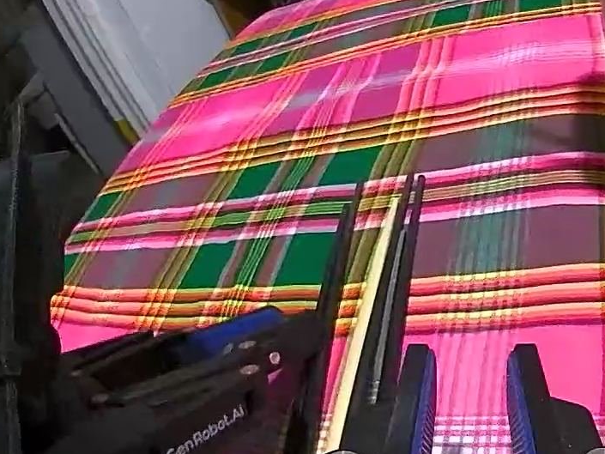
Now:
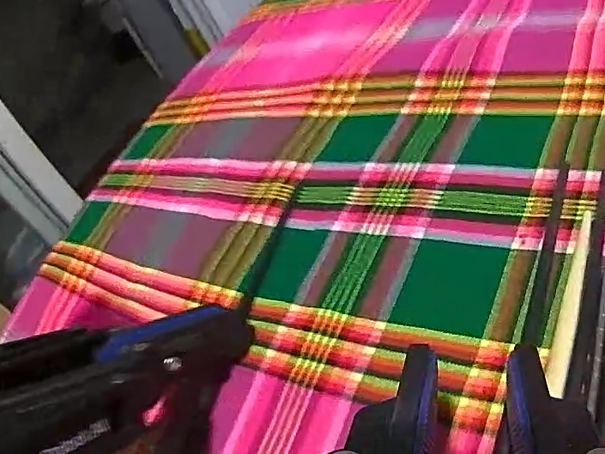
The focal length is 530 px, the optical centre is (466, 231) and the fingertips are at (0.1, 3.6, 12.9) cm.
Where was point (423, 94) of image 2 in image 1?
[298, 145]
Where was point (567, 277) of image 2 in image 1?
[378, 241]
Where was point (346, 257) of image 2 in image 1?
[247, 253]
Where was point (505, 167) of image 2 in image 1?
[348, 183]
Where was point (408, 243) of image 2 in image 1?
[285, 238]
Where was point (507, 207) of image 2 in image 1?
[347, 207]
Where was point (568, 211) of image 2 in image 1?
[384, 202]
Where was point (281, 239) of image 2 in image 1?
[205, 252]
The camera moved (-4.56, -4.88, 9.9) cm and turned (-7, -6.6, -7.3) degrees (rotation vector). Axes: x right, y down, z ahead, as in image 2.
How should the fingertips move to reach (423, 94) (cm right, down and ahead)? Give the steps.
In image 1: (298, 145)
Lens distortion: too large to triangulate
Depth ~ 26.9 cm
Right of the camera = (x - centre x) * depth / focal length = (423 - 466) * 26.9 / 530 = -2.2 cm
Down from the camera = (y - centre y) * depth / focal length = (94 - 231) * 26.9 / 530 = -7.0 cm
From the fingertips = (right, down, depth) - fingertips = (-2.2, -7.0, 26.9) - (0.1, 3.6, 12.9) = (-2.3, -10.6, 14.0) cm
Between the fingers? no
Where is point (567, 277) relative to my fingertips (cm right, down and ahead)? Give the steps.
In image 1: (378, 241)
Lens distortion: small
With the camera's turn undone = (378, 241) rotated by (7, 6.6, 7.3) degrees = (443, 169)
Shift in x = 443 - 567 = -124 px
Pixels from centre = 443 - 466 = -23 px
Depth = (focal length * move right - pixels from centre * move ahead) / shift = (530 * (-4.56) - (-23) * 9.9) / (-124) = (-2416.8 - (-227.7)) / (-124) = -2189.1 / (-124) = 17.7 cm
Right of the camera = (x - centre x) * depth / focal length = (567 - 466) * 17.7 / 530 = 3.4 cm
Down from the camera = (y - centre y) * depth / focal length = (277 - 231) * 17.7 / 530 = 1.5 cm
From the fingertips = (right, down, depth) - fingertips = (3.4, 1.5, 17.7) - (0.1, 3.6, 12.9) = (3.3, -2.1, 4.8) cm
Between the fingers? no
